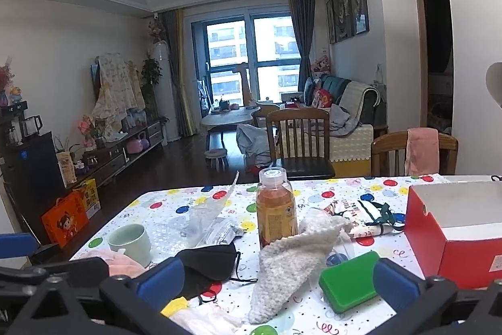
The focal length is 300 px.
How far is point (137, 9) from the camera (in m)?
3.56
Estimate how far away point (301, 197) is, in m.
0.79
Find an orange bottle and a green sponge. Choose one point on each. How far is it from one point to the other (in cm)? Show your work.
Orange bottle: at (276, 213), depth ≈ 46.4 cm
Green sponge: at (348, 282), depth ≈ 42.2 cm
Gap in the image plane ≈ 14.6 cm
Depth gap = 46.4 − 42.2 = 4.2 cm
Distance = √(gap in the image plane² + depth gap²) = √(14.6² + 4.2²) = 15.2 cm
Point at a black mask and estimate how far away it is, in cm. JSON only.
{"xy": [205, 266], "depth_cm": 51.5}
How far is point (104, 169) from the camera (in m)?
2.84
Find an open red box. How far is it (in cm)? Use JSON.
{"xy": [484, 258], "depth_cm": 37.3}
